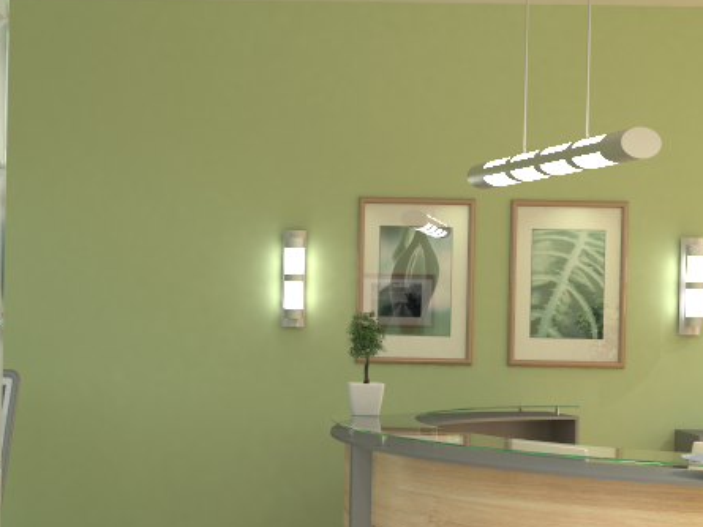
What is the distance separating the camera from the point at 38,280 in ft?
27.3

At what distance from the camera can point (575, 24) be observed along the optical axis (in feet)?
28.3

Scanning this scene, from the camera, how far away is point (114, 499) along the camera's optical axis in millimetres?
8314

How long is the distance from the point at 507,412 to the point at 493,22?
2342mm

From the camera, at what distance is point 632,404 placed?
8.55 meters

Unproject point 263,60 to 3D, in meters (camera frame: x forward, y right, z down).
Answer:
(8.47, -0.54, -1.22)

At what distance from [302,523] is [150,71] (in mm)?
2870

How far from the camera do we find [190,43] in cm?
844

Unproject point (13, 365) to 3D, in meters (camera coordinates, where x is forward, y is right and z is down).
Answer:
(8.30, -2.04, 0.61)

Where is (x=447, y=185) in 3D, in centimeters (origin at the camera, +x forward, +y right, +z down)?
(852, 57, -46)

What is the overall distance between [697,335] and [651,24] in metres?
1.88

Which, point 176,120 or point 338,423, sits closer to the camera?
point 338,423

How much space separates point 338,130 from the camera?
849cm

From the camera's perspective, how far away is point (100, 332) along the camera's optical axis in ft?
27.4

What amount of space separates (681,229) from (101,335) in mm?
3529

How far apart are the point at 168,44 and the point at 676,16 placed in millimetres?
3041

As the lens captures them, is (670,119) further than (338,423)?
Yes

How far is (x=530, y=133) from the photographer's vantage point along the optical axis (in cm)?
857

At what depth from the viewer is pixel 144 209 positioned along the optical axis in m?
8.39

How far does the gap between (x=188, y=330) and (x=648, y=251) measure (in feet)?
9.15

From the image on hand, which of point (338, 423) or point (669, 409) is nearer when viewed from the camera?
point (338, 423)
